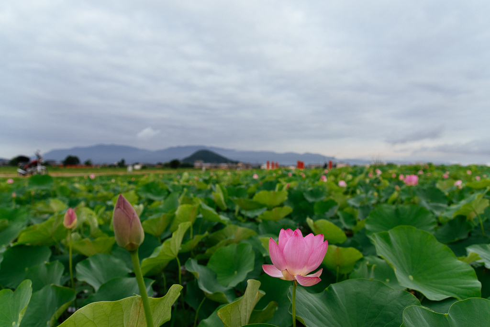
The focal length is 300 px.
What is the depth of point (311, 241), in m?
0.778
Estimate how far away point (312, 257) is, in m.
0.765
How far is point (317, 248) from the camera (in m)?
0.767
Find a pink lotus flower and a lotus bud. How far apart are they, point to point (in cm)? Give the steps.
Pink lotus flower: pixel (296, 257), depth ≈ 76.4 cm
Lotus bud: pixel (127, 225), depth ≈ 69.6 cm
Offset across the image ≈ 41.6 cm
Depth offset = 76.4 - 69.6 = 6.8 cm
Total distance = √(offset across the image² + depth offset²) = √(41.6² + 6.8²) = 42.2 cm
